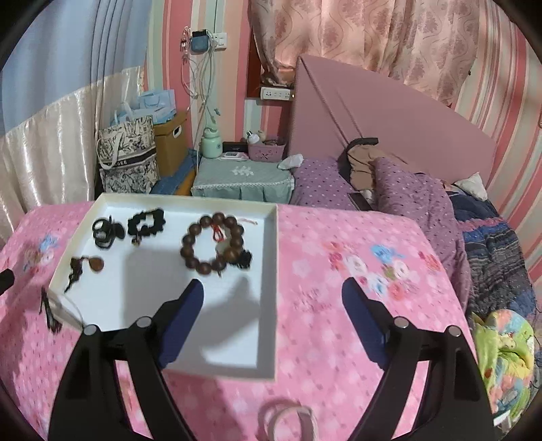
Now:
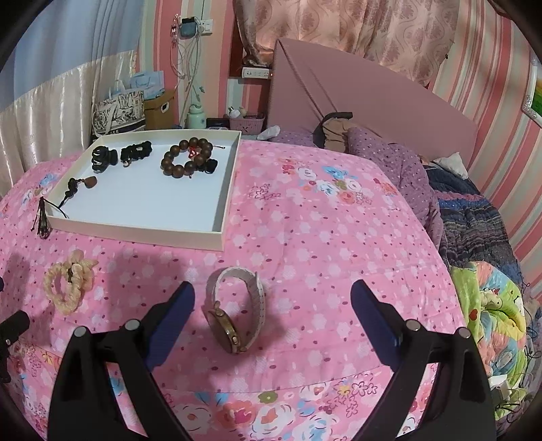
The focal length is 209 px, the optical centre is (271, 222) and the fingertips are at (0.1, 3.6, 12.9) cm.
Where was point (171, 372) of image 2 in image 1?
out of view
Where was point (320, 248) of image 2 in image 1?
[370, 367]
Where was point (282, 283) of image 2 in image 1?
[331, 408]
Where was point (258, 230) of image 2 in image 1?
[308, 354]
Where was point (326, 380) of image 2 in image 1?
out of view
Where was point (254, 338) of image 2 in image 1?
out of view
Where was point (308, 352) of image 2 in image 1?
out of view
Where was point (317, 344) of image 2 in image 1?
out of view
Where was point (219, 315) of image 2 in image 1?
out of view
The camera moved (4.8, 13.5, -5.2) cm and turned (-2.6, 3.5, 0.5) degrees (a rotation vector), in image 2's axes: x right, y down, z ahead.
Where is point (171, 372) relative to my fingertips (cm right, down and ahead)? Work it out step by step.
Match in image 1: out of view, so can't triangulate
Estimated depth ~ 14.2 cm
Right of the camera ~ -9.5 cm
Down from the camera ~ 14.2 cm
From the fingertips = (right, down, depth) - fingertips = (-9.5, 14.2, 14.2) - (0.1, 3.6, 12.9) = (-9.6, 10.6, 1.3) cm
Is that point where the fingertips would close? no
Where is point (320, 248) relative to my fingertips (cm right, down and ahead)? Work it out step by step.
Match in image 1: (370, 367)
Lens distortion: too large to triangulate
Estimated depth ~ 25.7 cm
Right of the camera ~ 6.2 cm
Down from the camera ~ 3.2 cm
From the fingertips = (right, down, depth) - fingertips = (6.2, 3.2, 25.7) - (0.1, 3.6, 12.9) = (6.1, -0.4, 12.8) cm
Is that point where the fingertips would close? no
